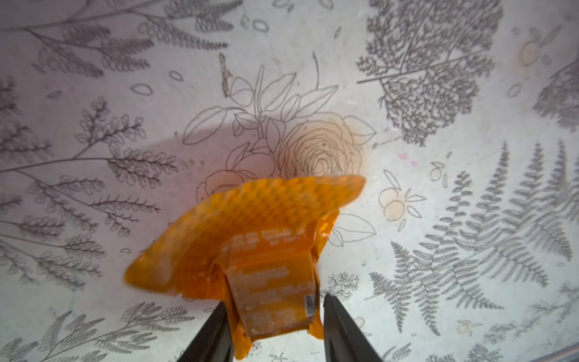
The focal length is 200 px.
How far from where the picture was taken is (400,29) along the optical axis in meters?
0.075

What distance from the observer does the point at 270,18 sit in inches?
2.74

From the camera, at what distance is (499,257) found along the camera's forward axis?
112 mm

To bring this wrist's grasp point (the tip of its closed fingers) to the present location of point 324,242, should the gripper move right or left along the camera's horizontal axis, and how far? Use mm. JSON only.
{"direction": "right", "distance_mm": 20}

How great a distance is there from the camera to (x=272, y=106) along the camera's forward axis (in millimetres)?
77

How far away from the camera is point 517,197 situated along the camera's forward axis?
0.102 metres

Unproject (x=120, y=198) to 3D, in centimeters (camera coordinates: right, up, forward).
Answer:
(-6.5, -0.4, 8.1)

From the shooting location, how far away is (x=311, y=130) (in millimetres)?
82

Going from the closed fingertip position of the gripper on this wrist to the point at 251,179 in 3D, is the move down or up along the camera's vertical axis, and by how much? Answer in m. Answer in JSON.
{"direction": "up", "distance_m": 0.054}

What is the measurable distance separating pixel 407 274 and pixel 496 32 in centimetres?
10.5

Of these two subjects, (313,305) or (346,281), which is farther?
(346,281)

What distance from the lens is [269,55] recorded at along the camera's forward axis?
7.3 centimetres

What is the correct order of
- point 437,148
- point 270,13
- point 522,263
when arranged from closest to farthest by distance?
point 270,13
point 437,148
point 522,263

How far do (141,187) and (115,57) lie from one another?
4.3cm

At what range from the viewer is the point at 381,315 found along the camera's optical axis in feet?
0.377

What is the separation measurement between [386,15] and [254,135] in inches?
2.47

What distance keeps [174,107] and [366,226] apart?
0.309 ft

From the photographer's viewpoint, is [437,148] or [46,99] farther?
[437,148]

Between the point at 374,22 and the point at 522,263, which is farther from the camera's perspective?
the point at 522,263

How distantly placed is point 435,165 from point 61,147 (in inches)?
5.96

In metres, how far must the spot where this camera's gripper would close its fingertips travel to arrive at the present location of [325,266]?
0.026

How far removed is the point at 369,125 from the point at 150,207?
0.314 ft

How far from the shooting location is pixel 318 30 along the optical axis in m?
0.072

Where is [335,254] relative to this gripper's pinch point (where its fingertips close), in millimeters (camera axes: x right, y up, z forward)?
(26, 20, 4)

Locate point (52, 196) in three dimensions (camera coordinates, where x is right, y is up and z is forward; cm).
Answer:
(-8.9, -0.3, 7.8)

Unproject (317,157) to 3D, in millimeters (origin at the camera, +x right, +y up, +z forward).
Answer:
(15, 12, 85)

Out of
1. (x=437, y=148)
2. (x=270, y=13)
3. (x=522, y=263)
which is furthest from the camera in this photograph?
(x=522, y=263)
